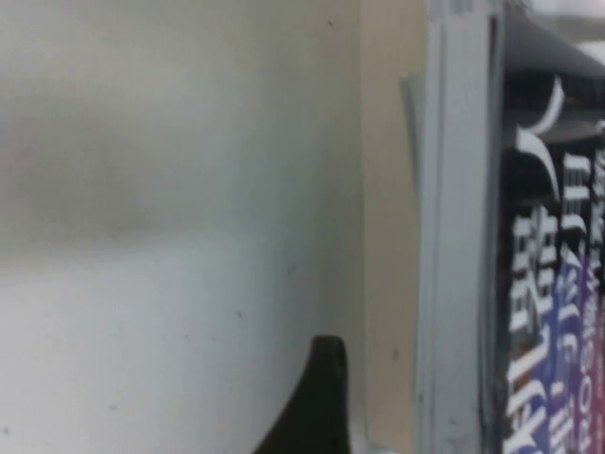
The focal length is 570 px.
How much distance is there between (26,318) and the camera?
0.135m

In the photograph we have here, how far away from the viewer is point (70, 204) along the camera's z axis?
143 millimetres

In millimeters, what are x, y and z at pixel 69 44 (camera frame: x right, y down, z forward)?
(-57, -47, 143)

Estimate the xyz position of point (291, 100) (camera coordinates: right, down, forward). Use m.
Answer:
(-0.003, -0.048, 0.203)

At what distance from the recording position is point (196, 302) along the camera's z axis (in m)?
0.172

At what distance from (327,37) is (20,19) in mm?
113

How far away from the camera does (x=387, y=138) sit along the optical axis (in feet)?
0.734

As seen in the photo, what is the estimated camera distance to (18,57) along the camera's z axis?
133mm

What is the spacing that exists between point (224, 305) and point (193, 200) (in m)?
0.035

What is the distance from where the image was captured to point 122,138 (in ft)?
0.504

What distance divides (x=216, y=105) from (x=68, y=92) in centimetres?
4.8

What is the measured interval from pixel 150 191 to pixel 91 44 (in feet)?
0.133

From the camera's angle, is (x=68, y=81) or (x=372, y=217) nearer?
(x=68, y=81)

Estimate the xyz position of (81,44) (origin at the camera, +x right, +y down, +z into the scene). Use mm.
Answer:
(-55, -48, 145)

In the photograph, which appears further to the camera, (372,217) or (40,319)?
(372,217)

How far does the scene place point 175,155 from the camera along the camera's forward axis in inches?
6.55

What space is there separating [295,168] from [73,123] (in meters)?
0.081

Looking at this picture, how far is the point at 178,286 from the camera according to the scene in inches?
6.56

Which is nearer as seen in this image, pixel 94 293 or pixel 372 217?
pixel 94 293

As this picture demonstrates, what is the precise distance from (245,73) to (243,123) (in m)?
0.016

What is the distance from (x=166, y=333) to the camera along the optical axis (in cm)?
16.4
